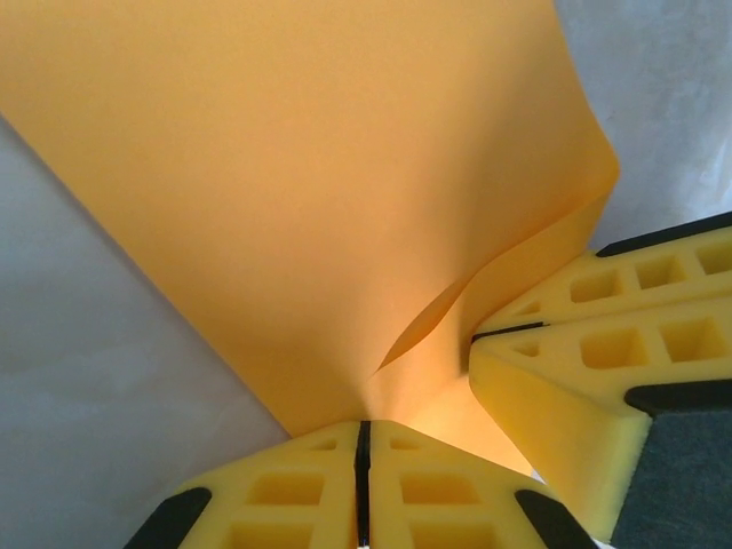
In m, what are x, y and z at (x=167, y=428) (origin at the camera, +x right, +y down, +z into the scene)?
(-0.031, 0.024, 0.072)

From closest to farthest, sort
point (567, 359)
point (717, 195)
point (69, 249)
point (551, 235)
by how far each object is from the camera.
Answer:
point (69, 249)
point (567, 359)
point (551, 235)
point (717, 195)

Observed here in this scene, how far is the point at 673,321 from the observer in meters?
0.078

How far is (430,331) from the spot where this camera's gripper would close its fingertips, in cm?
2.8

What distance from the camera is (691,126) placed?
0.473 ft

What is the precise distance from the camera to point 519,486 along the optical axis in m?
0.064

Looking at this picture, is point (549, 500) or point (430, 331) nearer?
point (549, 500)

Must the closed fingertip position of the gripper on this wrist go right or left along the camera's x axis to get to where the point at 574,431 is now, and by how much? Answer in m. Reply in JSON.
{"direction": "right", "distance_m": 0.036}

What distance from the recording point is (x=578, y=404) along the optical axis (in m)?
0.074

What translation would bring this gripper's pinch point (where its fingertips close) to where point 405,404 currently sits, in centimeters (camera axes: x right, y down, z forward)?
(0.9, -0.7, 0.4)

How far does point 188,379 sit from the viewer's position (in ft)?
0.238

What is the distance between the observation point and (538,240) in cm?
11.2

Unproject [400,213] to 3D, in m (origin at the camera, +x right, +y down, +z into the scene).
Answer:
(0.008, -0.013, 0.089)

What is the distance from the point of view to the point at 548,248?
0.375 ft

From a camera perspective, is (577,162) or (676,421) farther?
(577,162)

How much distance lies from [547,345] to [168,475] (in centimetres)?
7.2

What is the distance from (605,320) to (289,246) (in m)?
0.062

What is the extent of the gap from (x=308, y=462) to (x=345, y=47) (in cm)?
6.9

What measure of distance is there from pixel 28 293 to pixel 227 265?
27mm

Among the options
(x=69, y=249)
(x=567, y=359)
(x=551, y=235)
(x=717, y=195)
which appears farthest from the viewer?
(x=717, y=195)

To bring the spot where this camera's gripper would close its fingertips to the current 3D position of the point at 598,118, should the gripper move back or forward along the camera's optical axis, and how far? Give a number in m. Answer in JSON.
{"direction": "forward", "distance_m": 0.024}

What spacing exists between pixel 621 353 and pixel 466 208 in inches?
1.65

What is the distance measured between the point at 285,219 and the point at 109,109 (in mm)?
30

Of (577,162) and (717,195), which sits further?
(717,195)

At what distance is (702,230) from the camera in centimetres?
9.6

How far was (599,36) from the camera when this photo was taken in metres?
0.112

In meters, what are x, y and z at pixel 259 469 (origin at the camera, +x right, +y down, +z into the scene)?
(-0.015, 0.030, 0.070)
